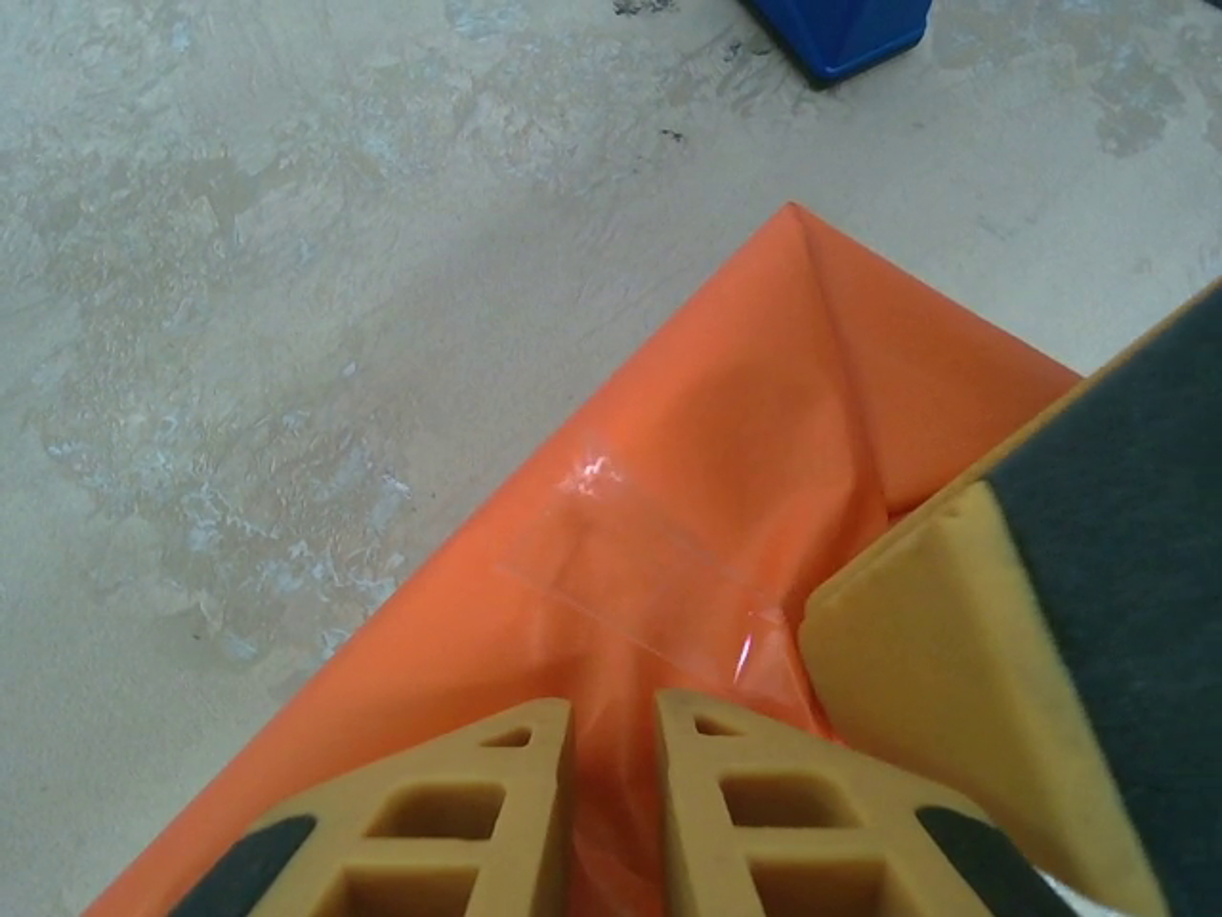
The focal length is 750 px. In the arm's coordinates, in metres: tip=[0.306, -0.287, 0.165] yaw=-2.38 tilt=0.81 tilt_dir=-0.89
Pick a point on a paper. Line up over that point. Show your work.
Paper: at (764, 423)
Where the gripper would land: (609, 725)
Offset right in the image ≈ 0.021 m
Offset up in the image ≈ 0.041 m
Image right, in the arm's axes = (cos(yaw), sin(yaw)) = (cos(-2.38), sin(-2.38)) = (-0.724, -0.690)
Image up, in the arm's axes = (-sin(yaw), cos(yaw)) = (0.690, -0.724)
Move = offset right * image right + offset up * image up = 0.021 * (-0.724, -0.690) + 0.041 * (0.690, -0.724) = (0.013, -0.044) m
New position = tip + move = (0.306, -0.287) + (0.013, -0.044) = (0.319, -0.331) m
Length of the move = sqrt(0.013^2 + (-0.044)^2) = 0.046 m
Already lined up (within 0.02 m)? 0.046 >= 0.02, so no
